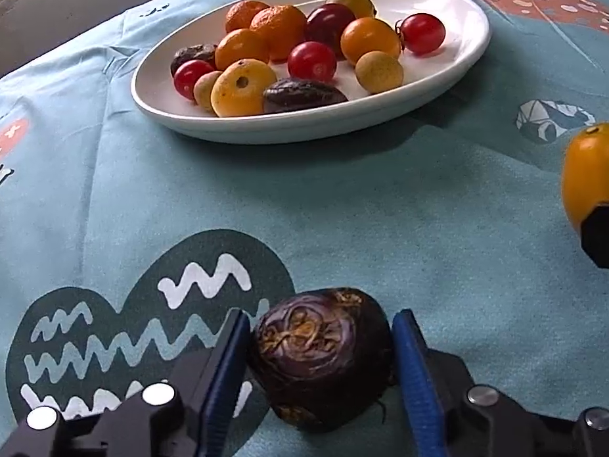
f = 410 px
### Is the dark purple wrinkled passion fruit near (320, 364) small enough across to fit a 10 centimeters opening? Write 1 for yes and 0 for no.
1

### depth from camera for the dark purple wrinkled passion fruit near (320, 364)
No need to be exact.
11 centimeters

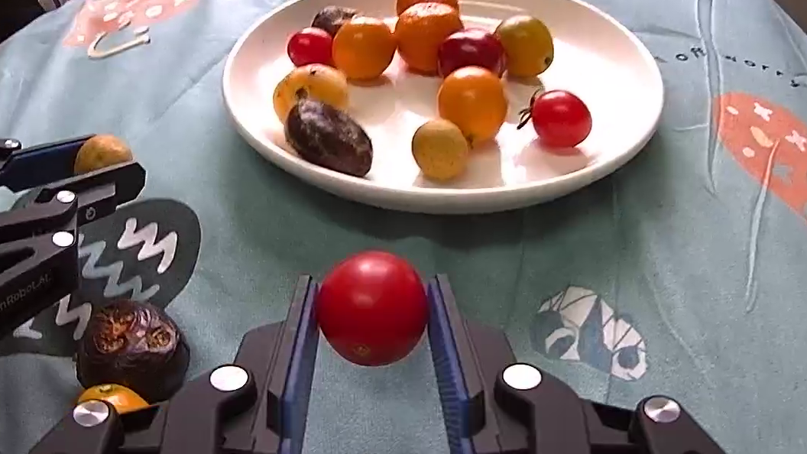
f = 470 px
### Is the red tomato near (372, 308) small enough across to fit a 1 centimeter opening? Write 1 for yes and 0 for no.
0

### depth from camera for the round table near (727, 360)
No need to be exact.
13 centimeters

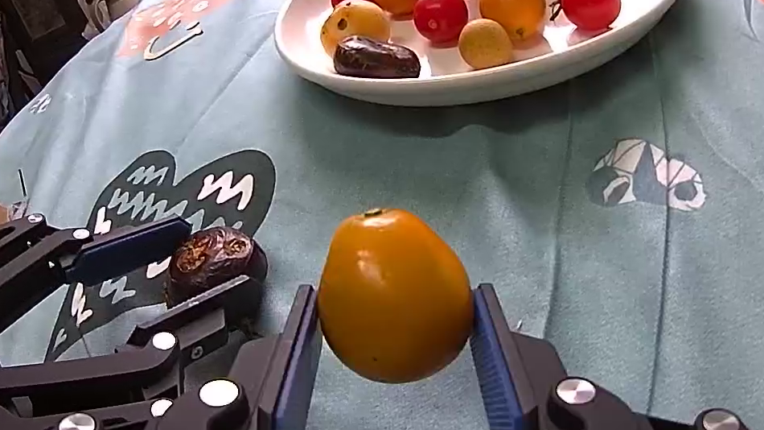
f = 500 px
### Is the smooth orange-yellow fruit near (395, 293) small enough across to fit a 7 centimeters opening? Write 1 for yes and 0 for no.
1

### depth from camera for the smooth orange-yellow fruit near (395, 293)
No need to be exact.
10 centimeters

